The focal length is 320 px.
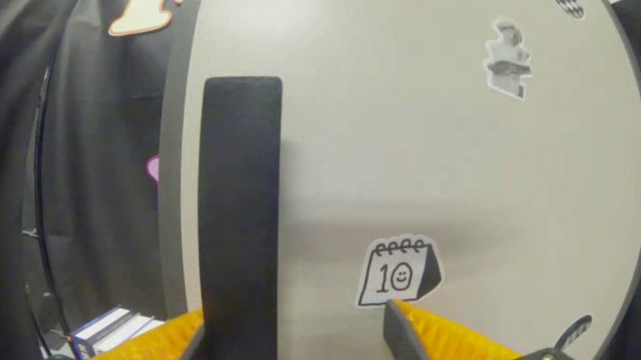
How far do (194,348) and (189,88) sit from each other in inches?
5.31

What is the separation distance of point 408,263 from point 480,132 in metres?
0.087

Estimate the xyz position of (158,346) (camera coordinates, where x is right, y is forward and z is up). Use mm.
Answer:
(-60, 92, -72)

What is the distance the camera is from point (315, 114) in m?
0.145

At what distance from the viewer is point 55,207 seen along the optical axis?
1.836ft

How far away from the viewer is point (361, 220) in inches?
5.78

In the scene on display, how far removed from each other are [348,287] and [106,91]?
2.400ft

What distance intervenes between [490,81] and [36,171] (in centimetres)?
88.3

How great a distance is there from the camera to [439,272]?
0.494 ft

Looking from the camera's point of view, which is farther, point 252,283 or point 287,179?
point 287,179

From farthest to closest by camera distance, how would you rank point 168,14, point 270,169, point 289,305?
1. point 168,14
2. point 289,305
3. point 270,169

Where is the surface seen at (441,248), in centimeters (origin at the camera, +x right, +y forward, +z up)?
(6.2, 15.0, -4.0)

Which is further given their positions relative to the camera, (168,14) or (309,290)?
(168,14)

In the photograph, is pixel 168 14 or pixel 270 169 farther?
pixel 168 14

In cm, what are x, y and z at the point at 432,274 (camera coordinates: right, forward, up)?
(5.8, 15.0, -5.6)

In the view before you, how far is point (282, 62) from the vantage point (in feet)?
0.473

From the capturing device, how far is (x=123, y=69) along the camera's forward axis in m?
0.585

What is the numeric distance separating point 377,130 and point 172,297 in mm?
143

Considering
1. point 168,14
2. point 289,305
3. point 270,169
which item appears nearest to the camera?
point 270,169

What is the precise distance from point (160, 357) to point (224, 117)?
10.3cm

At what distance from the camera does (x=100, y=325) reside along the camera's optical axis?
0.389 meters

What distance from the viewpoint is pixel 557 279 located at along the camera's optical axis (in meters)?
0.159

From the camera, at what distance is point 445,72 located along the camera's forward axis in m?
0.151
